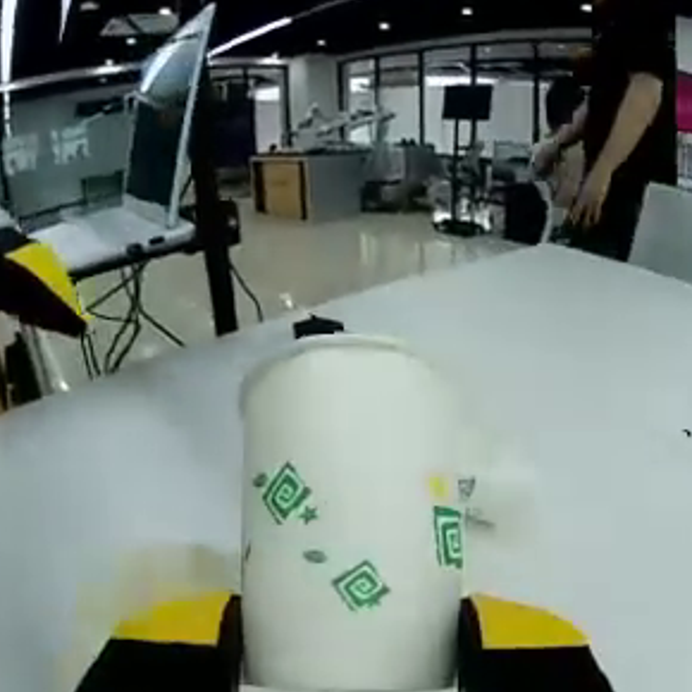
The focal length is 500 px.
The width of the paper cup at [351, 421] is 5.0 cm.
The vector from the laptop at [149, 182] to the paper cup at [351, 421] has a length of 57.4 cm.
